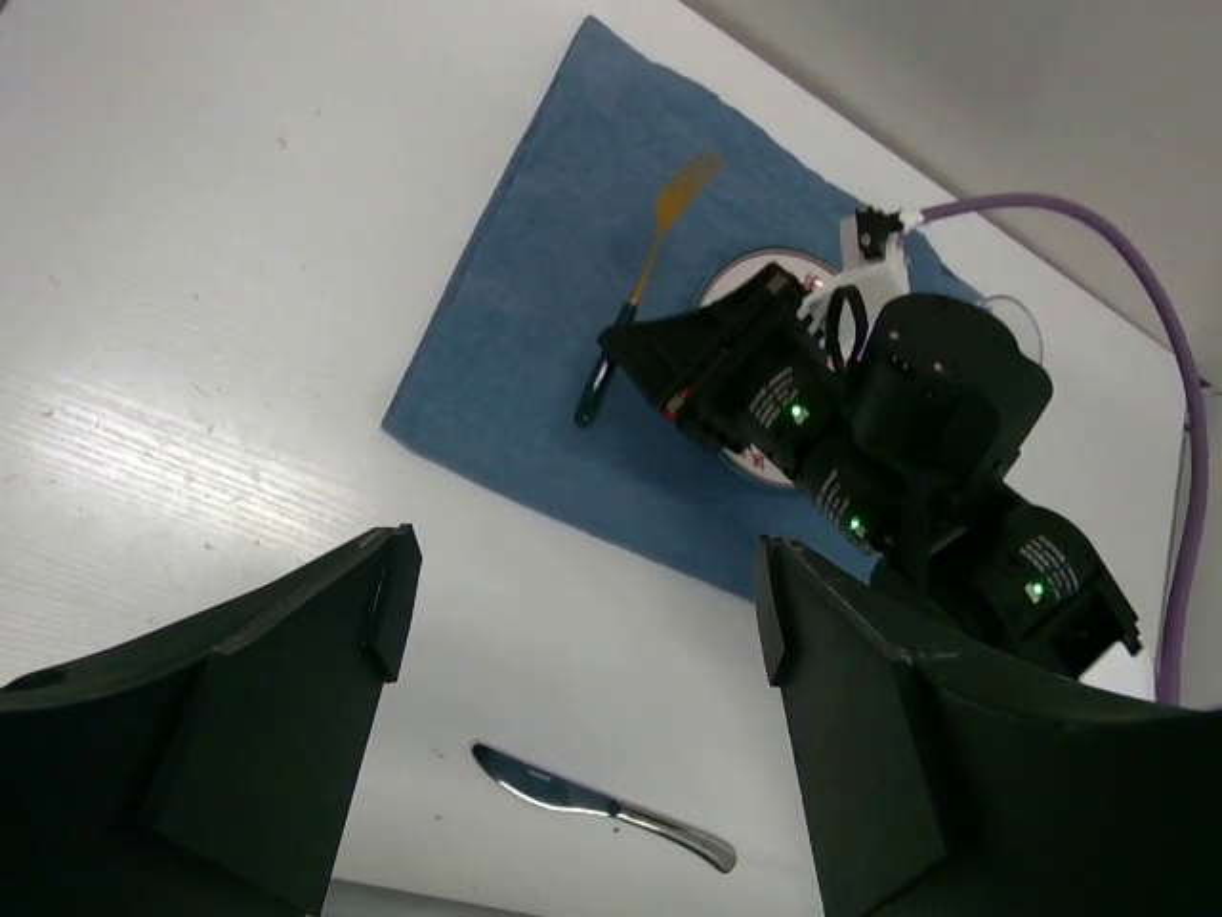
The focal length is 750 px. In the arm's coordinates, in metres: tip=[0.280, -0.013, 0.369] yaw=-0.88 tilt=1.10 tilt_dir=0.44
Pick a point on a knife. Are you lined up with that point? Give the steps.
Knife: at (527, 782)
Spot straight below the gripper: (357, 572)
Gap right in the picture ≈ 0.116 m
Gap up in the picture ≈ -0.137 m
Picture right, in the arm's axes = (cos(yaw), sin(yaw)) = (cos(-0.88), sin(-0.88)) = (0.637, -0.771)
Picture up, in the arm's axes = (-sin(yaw), cos(yaw)) = (0.771, 0.637)
Move = gap right × picture right + gap up × picture up = 0.116 × (0.637, -0.771) + (-0.137) × (0.771, 0.637) = (-0.032, -0.177) m
New position = tip + move = (0.280, -0.013) + (-0.032, -0.177) = (0.248, -0.190) m
Length of the move = √((-0.032)² + (-0.177)²) = 0.180 m
Lined up (within 0.02 m)? 0.180 ≥ 0.02, so no
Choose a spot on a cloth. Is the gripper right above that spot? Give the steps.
Cloth: at (545, 276)
Spot straight below the gripper: (357, 572)
Gap right in the picture ≈ 0.114 m
Gap up in the picture ≈ 0.209 m
Picture right, in the arm's axes = (cos(yaw), sin(yaw)) = (cos(-0.88), sin(-0.88)) = (0.637, -0.771)
Picture up, in the arm's axes = (-sin(yaw), cos(yaw)) = (0.771, 0.637)
Move = gap right × picture right + gap up × picture up = 0.114 × (0.637, -0.771) + 0.209 × (0.771, 0.637) = (0.234, 0.045) m
New position = tip + move = (0.280, -0.013) + (0.234, 0.045) = (0.514, 0.032) m
Length of the move = √(0.234² + 0.045²) = 0.238 m
Lined up (within 0.02 m)? 0.238 ≥ 0.02, so no
